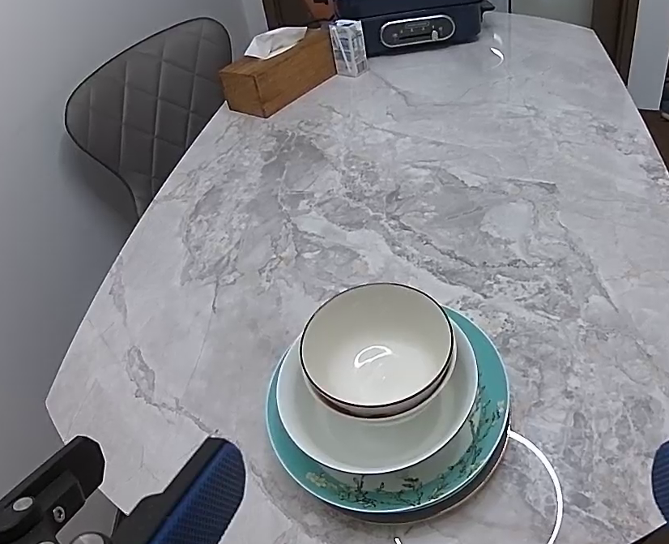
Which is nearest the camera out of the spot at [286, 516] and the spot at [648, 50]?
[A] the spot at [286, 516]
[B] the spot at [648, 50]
A
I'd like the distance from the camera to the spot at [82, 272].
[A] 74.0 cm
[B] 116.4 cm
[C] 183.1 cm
B
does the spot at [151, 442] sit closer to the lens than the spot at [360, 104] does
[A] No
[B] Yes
B
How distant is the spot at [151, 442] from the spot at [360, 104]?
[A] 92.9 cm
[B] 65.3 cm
B
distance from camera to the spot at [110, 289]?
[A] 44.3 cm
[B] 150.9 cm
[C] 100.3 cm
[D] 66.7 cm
D
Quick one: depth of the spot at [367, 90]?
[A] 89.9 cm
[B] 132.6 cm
A
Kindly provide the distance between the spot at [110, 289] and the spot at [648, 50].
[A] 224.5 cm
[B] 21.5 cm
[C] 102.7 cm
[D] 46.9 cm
A
